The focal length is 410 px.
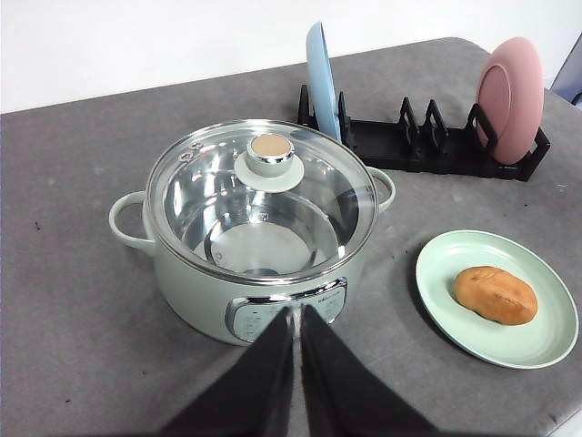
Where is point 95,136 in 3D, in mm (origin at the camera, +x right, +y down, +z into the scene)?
(-343, -135, 688)

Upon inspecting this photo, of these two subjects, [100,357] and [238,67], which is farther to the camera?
[238,67]

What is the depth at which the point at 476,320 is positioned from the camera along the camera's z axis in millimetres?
516

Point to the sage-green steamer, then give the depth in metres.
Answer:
(192, 283), 0.383 metres

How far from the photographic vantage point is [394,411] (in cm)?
7.5

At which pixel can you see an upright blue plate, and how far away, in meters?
(318, 76), 0.571 meters

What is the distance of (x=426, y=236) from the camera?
2.005 ft

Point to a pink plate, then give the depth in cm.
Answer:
[511, 101], 61.4 cm

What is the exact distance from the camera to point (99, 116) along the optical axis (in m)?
0.724

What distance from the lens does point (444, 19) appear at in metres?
1.089

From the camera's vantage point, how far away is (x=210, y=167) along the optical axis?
493 millimetres

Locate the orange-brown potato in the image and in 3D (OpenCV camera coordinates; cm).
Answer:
[496, 293], at (23.0, 9.0, 49.3)

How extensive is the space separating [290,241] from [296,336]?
414mm

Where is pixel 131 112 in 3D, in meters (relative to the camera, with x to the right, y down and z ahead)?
(-0.306, -0.188, 0.742)

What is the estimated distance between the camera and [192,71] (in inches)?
32.35

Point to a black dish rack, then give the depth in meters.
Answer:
(409,147), 0.712 meters

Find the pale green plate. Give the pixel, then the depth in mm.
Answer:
(546, 338), 507 mm

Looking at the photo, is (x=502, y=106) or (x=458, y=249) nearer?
(x=458, y=249)

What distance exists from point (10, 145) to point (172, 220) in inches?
16.56

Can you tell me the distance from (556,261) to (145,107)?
2.365 feet

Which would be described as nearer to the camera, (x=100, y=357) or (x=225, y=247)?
(x=100, y=357)

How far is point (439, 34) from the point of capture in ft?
3.674

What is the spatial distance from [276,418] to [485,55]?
3.933 feet
